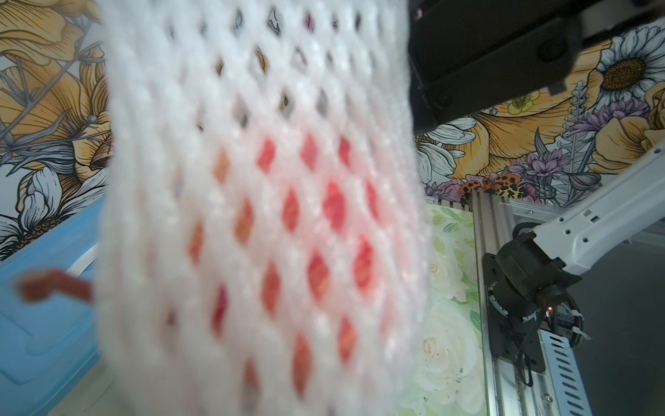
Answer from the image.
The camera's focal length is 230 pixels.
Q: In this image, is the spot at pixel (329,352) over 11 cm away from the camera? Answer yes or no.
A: no
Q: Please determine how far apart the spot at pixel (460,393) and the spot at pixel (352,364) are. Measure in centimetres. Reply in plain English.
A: In the real scene, the spot at pixel (460,393) and the spot at pixel (352,364) are separated by 40.5 cm, point to point.
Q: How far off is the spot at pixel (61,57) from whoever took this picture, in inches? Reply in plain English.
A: Seen from the camera, the spot at pixel (61,57) lies at a depth of 15.5 in.
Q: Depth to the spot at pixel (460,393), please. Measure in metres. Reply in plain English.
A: The spot at pixel (460,393) appears at a camera distance of 0.347 m.
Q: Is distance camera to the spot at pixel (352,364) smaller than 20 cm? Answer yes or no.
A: yes
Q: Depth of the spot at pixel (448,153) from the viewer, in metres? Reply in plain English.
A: The range from the camera to the spot at pixel (448,153) is 0.633 m.
